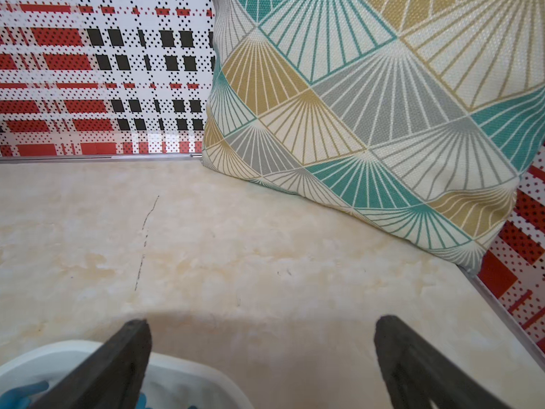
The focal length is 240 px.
* **depth to the surface at [229, 52]:** 27 centimetres.
* **the surface at [33, 5] depth from viewpoint:** 33 centimetres.
* **spatial distance the surface at [309, 128] to the surface at [354, 55]:** 7 centimetres.
* **the surface at [486, 89] observed depth:** 18 centimetres.
* **the surface at [413, 320] vs the surface at [354, 55] farther:** The surface at [413, 320].
* **estimated depth of the surface at [94, 108]:** 43 centimetres.
* **depth to the surface at [309, 128]:** 25 centimetres.
* **the surface at [94, 108] to the surface at [229, 52] straight line:** 33 centimetres.
